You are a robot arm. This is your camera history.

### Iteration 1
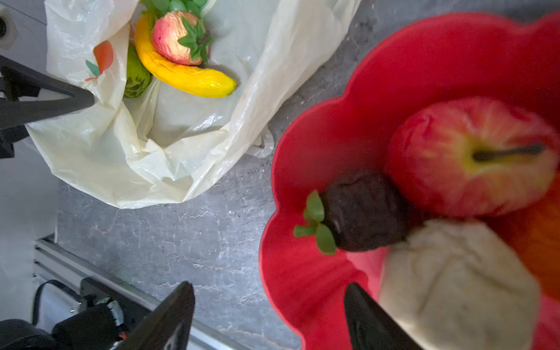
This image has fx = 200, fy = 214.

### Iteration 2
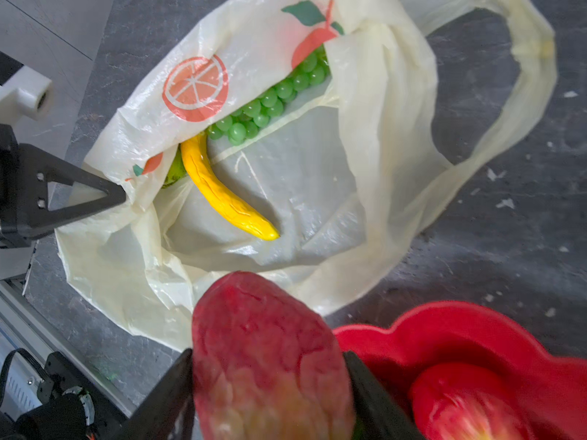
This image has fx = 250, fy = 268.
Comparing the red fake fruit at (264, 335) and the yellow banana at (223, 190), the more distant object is the yellow banana.
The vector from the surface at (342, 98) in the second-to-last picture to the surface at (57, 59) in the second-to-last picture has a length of 28.3 centimeters.
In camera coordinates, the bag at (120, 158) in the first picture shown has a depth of 22.1 centimeters.
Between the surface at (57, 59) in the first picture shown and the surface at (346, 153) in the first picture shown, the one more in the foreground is the surface at (346, 153) in the first picture shown.
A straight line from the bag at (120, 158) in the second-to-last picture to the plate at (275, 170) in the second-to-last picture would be 19.3 centimeters long.
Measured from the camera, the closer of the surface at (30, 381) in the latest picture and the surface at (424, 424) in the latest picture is the surface at (424, 424) in the latest picture.
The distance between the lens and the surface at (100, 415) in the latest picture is 30.4 centimeters.
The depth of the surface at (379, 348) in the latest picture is 20.5 centimeters.
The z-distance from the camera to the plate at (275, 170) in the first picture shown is 15.2 centimeters.
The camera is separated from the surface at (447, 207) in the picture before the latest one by 10.5 centimeters.
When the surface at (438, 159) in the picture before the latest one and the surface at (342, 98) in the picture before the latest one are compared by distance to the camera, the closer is the surface at (438, 159) in the picture before the latest one.
